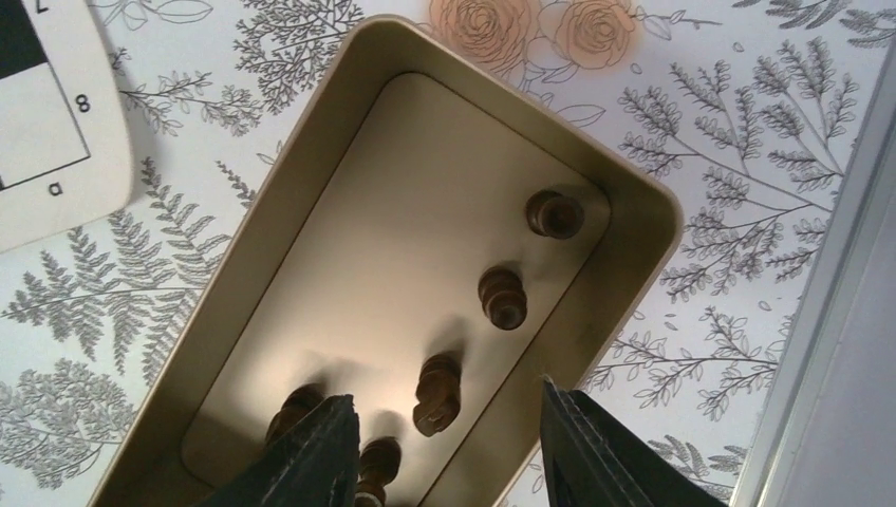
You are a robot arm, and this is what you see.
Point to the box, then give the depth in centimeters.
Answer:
317,148, 13.9 centimetres
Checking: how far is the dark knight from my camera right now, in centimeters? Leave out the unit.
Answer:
15.1
